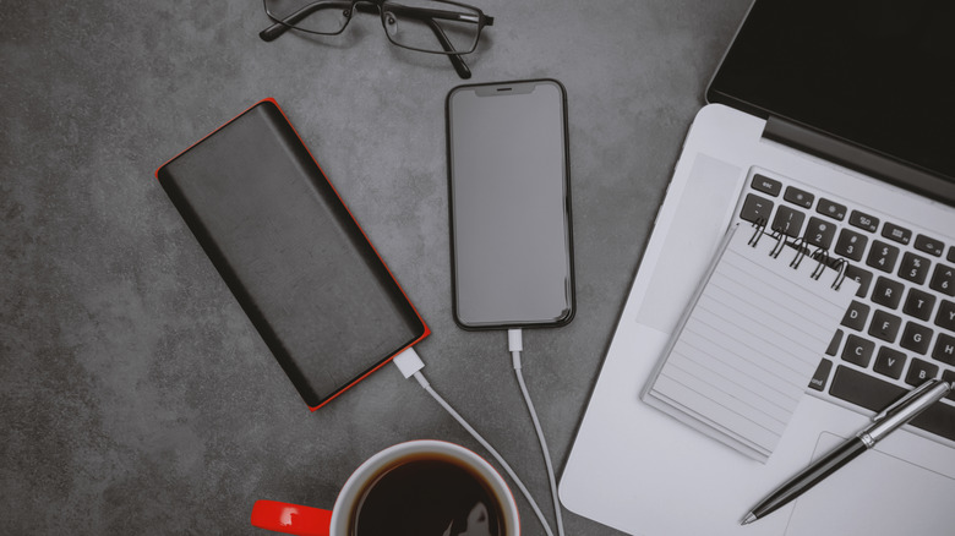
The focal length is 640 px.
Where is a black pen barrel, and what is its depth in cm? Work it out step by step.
Location: (811, 476)
Edges: (753, 515), (862, 441)
Apparent span = √((862 - 753)² + (515 - 441)²) = 132 px
Real span ≈ 7.0 cm
Depth = focal length × real span / apparent span = 640 × 7.0 / 132 = 33.9 cm
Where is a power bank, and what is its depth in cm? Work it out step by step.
Location: (290, 253)
Edges: (212, 134), (371, 371)
Apparent span = √((371 - 212)² + (371 - 134)²) = 285 px
Real span ≈ 16.4 cm
Depth = focal length × real span / apparent span = 640 × 16.4 / 285 = 36.8 cm
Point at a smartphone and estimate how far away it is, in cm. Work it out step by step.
Location: (509, 204)
Edges: (507, 82), (514, 327)
Apparent span = √((514 - 507)² + (327 - 82)²) = 245 px
Real span ≈ 14.3 cm
Depth = focal length × real span / apparent span = 640 × 14.3 / 245 = 37.4 cm
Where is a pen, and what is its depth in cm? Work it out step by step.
Location: (855, 446)
Edges: (742, 524), (945, 382)
Apparent span = √((945 - 742)² + (524 - 382)²) = 248 px
Real span ≈ 13.1 cm
Depth = focal length × real span / apparent span = 640 × 13.1 / 248 = 33.8 cm
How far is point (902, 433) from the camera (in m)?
0.345
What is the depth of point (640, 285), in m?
0.354
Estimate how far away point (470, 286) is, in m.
0.367
